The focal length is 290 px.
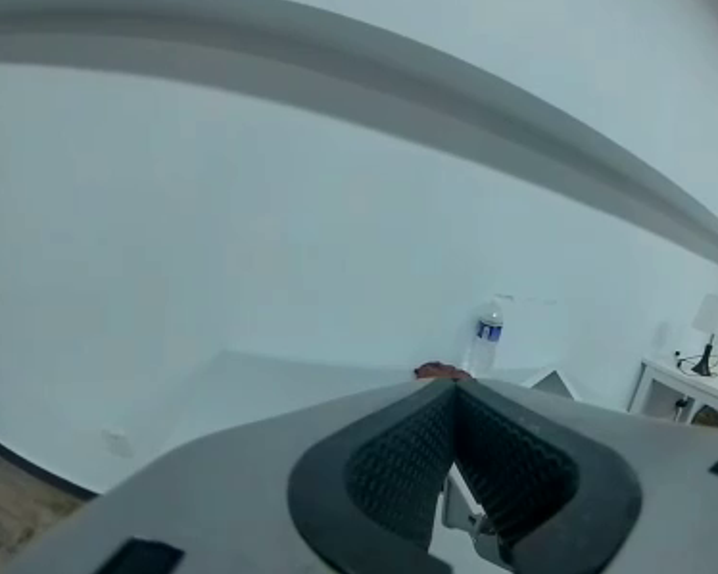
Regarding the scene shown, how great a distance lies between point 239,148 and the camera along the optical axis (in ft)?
1.839

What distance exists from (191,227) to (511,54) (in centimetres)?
74.6

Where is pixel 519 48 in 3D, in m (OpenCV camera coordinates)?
(0.296, -0.480, 0.399)

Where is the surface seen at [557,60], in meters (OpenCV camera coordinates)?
(0.404, -0.492, 0.407)

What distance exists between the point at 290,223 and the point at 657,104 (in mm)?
1077

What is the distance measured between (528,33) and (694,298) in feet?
5.011

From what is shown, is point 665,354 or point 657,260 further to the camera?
point 665,354

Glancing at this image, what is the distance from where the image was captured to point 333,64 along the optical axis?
0.521 m

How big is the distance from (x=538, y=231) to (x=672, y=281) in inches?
34.01

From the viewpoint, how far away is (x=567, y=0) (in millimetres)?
365

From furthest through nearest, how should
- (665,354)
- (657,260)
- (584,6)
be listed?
(665,354), (657,260), (584,6)

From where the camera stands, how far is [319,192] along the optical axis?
0.599 m

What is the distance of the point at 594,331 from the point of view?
0.780 meters

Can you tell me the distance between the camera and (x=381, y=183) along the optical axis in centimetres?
60.2

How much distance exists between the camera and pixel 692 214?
0.656m

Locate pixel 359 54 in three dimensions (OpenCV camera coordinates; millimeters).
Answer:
(-26, -473, 495)

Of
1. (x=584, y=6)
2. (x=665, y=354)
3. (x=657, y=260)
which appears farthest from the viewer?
(x=665, y=354)

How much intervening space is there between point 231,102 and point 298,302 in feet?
1.453

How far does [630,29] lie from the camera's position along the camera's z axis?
1.250 ft

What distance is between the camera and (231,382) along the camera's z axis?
1.922 ft

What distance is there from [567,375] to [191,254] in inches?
44.52

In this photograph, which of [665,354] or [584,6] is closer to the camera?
[584,6]

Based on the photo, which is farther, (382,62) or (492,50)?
(382,62)
